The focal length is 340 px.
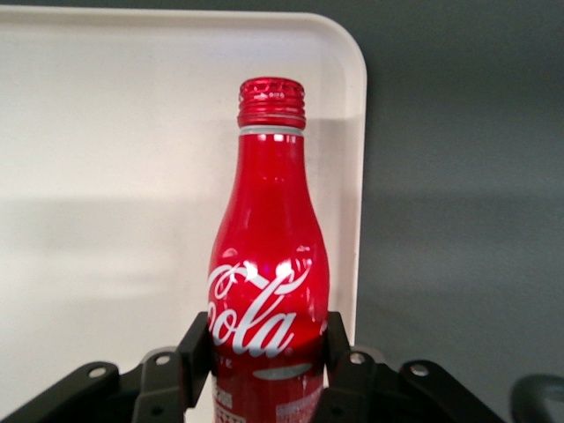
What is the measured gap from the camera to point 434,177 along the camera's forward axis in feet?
0.67

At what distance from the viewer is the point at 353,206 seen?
200 millimetres

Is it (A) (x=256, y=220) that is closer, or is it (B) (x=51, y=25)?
(A) (x=256, y=220)

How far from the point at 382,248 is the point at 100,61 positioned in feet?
0.66

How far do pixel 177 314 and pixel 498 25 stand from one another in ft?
0.85

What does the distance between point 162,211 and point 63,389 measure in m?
0.12

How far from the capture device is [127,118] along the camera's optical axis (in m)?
0.20

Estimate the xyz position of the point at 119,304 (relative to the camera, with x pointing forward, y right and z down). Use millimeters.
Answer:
(212, -105, 58)

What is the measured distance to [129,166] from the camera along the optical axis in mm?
201

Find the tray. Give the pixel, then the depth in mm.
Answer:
[114, 159], 200 mm

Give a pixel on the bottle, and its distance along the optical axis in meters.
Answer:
[267,264], 0.118 meters

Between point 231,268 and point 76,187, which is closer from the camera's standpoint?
point 231,268

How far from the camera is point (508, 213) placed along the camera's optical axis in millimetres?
208

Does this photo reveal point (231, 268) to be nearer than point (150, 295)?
Yes

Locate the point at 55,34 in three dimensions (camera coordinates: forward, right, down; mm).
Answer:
(190, -130, -100)

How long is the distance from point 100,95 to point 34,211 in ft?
0.27

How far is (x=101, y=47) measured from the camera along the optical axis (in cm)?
19.2

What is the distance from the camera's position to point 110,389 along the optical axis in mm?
100

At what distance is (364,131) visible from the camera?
201mm
